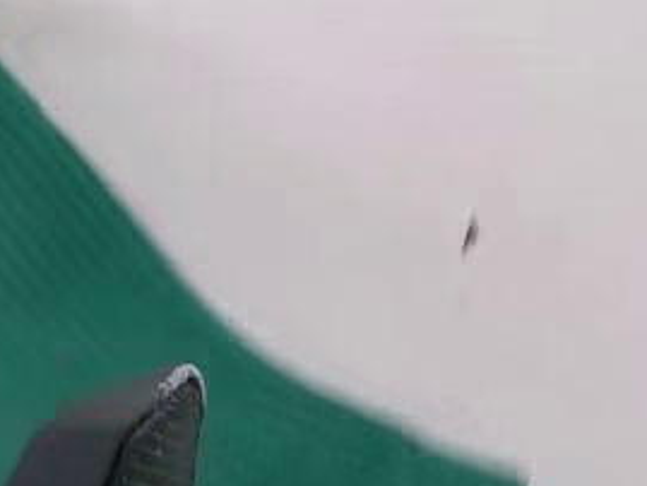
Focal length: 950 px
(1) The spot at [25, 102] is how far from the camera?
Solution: ~238 mm.
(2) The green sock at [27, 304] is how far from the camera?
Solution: ~209 mm.
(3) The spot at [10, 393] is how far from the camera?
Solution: ~195 mm.
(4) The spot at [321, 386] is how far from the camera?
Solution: ~182 mm.
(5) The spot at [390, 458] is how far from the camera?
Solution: ~167 mm.
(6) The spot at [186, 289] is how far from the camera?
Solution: ~206 mm.
